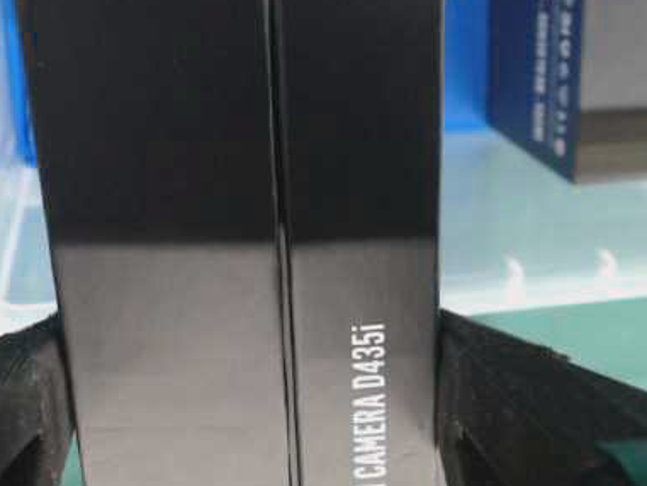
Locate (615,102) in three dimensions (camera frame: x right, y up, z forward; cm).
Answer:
(10.2, 4.9, 39.2)

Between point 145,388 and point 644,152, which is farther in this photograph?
point 644,152

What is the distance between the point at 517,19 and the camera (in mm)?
434

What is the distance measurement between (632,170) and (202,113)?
0.29m

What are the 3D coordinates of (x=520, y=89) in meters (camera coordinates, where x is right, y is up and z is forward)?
(0.077, 0.060, 0.436)

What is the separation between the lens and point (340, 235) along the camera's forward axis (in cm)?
14.8

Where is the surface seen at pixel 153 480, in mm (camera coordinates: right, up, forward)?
(-25, -35, 157)

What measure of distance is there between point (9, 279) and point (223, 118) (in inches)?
7.86

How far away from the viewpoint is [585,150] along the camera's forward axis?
0.40m

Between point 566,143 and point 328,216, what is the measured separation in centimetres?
27.1

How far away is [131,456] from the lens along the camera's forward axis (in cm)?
15.5

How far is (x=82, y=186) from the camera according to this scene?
0.14 meters

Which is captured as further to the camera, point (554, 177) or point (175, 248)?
point (554, 177)

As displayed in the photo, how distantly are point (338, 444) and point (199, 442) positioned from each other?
0.067 feet

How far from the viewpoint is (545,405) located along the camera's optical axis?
118mm

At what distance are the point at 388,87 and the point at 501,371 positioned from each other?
3.9 cm

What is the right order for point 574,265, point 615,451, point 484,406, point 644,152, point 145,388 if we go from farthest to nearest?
point 644,152 → point 574,265 → point 145,388 → point 484,406 → point 615,451

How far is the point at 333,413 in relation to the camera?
15.6 cm

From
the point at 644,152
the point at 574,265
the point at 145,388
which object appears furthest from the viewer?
the point at 644,152

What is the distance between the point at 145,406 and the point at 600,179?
0.28 meters

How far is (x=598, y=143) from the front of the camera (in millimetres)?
395

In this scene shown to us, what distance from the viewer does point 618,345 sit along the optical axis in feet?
1.81

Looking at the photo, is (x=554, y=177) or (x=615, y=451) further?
(x=554, y=177)
